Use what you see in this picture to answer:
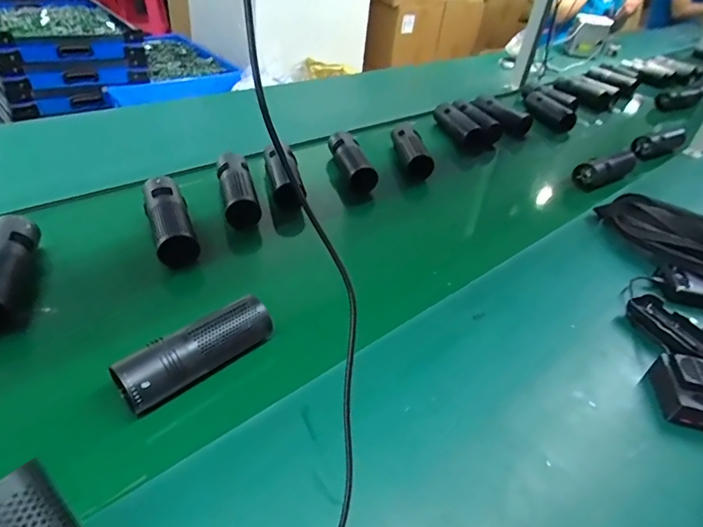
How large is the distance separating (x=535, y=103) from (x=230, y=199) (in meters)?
1.020

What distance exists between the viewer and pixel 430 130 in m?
1.161

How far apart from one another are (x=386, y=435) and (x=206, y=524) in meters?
0.184

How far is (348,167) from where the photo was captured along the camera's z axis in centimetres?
87.5

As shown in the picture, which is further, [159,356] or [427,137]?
[427,137]

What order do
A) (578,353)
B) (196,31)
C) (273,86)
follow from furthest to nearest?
(196,31), (273,86), (578,353)

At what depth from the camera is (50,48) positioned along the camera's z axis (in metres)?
1.515

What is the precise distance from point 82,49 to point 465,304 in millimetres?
1672

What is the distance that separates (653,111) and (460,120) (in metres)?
0.886

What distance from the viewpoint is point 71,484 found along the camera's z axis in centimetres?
70.9

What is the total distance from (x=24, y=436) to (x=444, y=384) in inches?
25.13

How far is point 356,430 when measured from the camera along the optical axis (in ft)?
1.510

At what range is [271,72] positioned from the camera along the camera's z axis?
6.341ft

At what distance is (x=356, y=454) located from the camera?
445mm

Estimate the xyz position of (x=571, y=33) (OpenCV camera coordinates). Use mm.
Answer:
(1041, -1090, 2143)

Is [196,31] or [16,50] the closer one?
[16,50]

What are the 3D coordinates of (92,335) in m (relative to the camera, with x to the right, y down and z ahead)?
(-0.438, 0.121, 0.766)

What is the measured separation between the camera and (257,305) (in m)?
0.518

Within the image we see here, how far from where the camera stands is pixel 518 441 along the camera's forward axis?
0.470 metres

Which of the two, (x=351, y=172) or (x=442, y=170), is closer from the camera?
(x=351, y=172)

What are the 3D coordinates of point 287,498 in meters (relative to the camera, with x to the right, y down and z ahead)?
(-0.057, 0.208, 0.401)

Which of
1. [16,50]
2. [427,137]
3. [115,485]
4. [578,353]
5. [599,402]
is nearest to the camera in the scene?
[599,402]

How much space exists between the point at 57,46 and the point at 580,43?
219.3 centimetres
